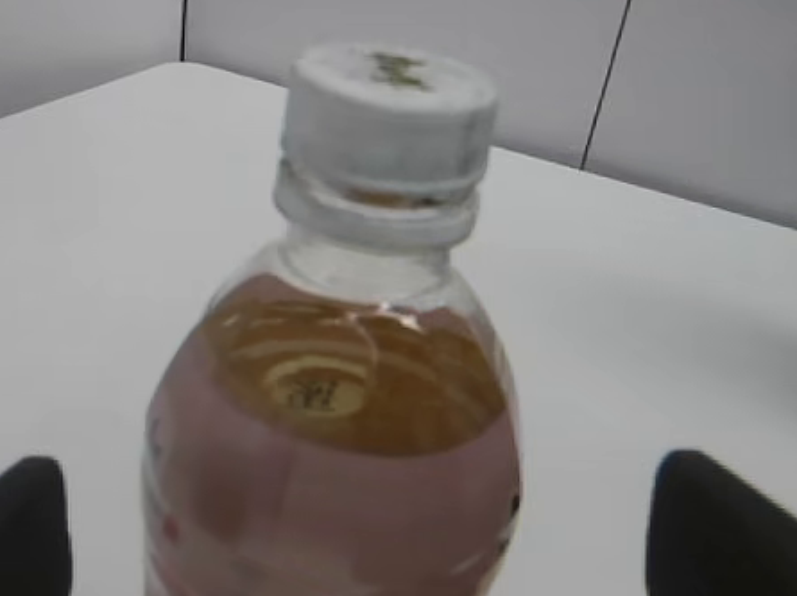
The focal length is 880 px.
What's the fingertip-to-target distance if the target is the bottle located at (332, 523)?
1.1 cm

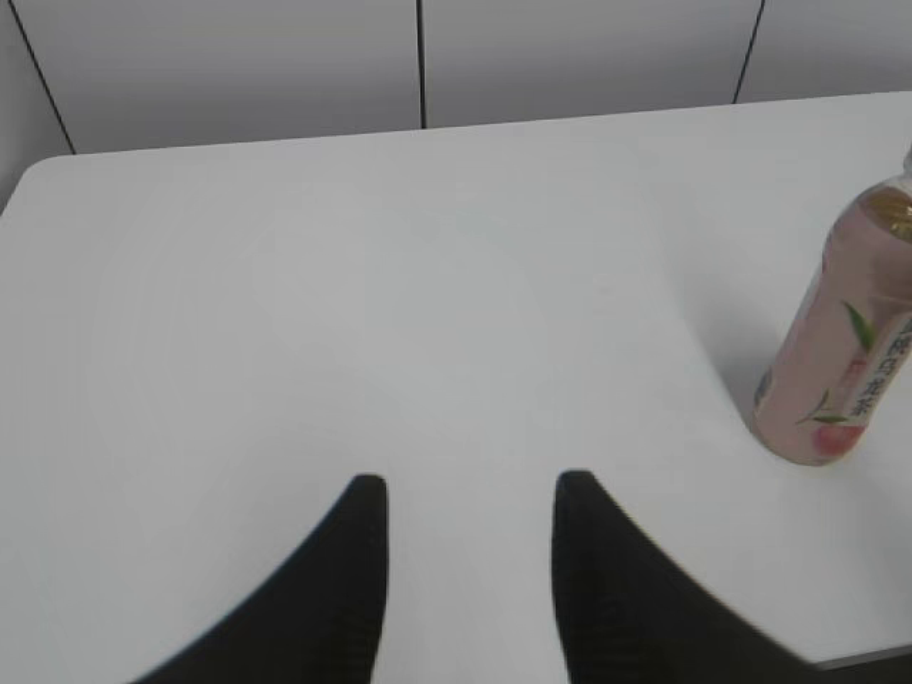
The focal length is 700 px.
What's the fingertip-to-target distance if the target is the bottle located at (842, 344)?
31.2 cm

